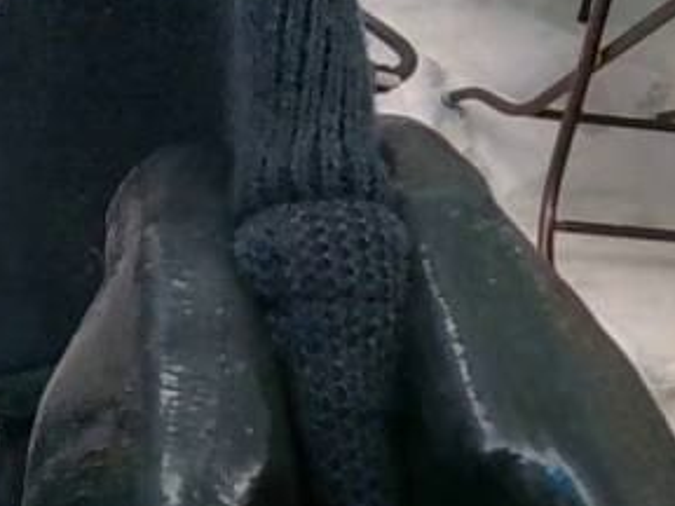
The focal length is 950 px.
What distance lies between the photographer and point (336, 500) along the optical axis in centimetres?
6.3

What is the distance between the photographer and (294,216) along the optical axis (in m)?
0.066

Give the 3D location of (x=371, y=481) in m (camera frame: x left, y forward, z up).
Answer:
(-0.002, 0.063, -0.015)

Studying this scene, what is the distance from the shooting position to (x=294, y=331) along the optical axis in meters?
0.064

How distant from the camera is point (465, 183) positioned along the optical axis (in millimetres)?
75

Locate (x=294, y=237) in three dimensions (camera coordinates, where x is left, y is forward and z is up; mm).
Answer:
(3, 65, 1)

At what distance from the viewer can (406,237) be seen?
6.7 cm

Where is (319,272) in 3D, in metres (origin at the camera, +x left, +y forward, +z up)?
(0.001, 0.064, -0.001)

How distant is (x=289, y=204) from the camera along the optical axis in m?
0.067

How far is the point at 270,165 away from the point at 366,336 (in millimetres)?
14

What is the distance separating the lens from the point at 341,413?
0.063m

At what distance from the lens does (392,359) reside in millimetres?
64

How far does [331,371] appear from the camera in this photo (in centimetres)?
6.3
